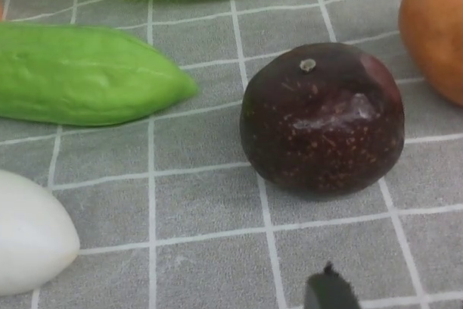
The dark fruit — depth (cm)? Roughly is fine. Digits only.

25

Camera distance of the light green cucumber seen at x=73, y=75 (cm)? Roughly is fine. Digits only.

31

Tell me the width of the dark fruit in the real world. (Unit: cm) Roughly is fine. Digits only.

6

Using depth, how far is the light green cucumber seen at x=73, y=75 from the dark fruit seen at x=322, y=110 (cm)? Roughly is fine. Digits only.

12

